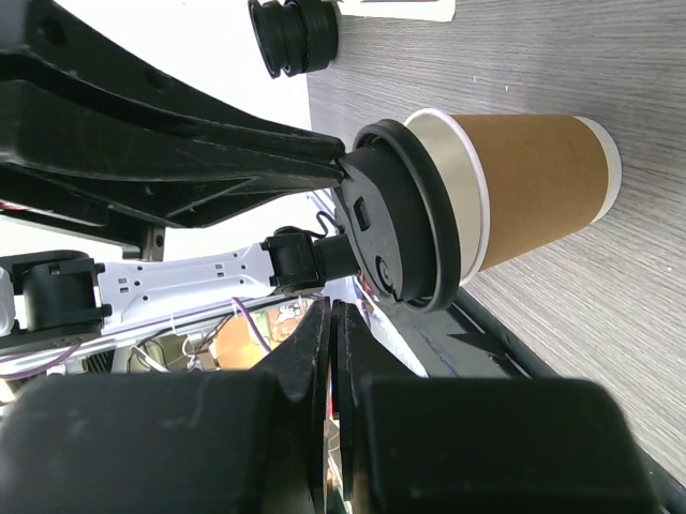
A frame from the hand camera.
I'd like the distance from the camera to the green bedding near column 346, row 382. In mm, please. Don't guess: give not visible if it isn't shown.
not visible
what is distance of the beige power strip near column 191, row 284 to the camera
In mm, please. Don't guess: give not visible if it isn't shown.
not visible
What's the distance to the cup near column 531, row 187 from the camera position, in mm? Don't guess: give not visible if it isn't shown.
176
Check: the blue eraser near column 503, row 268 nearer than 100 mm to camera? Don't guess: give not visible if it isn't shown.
not visible
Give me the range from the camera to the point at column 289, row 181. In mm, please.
182
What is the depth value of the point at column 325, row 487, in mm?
79
